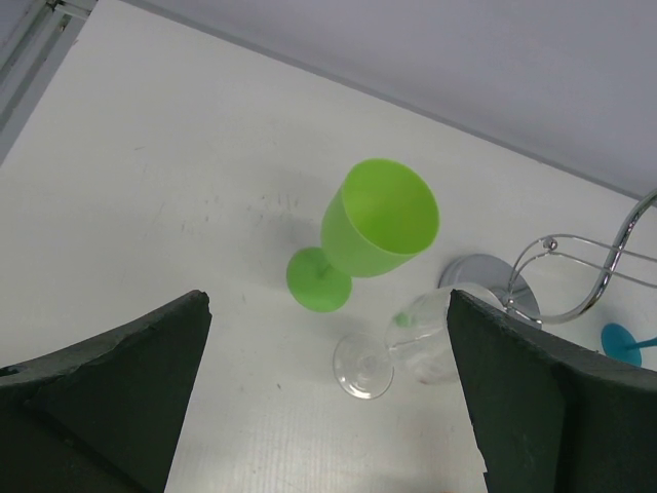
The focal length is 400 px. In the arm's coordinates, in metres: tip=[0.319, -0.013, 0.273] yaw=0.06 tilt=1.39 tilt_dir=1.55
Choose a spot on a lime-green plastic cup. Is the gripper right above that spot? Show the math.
Lime-green plastic cup: pixel (382, 218)
Going straight down, the gripper lands at: (223, 396)
Offset right in the picture ~ 0.105 m
Offset up in the picture ~ 0.144 m
Picture right, in the arm's axes = (cos(yaw), sin(yaw)) = (cos(0.06), sin(0.06)) = (0.998, 0.060)
Picture up, in the arm's axes = (-sin(yaw), cos(yaw)) = (-0.060, 0.998)
Move = offset right * picture right + offset up * picture up = 0.105 * (0.998, 0.060) + 0.144 * (-0.060, 0.998) = (0.096, 0.150) m
Goal = tip + move = (0.319, -0.013) + (0.096, 0.150) = (0.415, 0.137) m
Length of the move = sqrt(0.096**2 + 0.150**2) = 0.178 m
Lined up (within 0.02 m)? 0.178 >= 0.02, so no
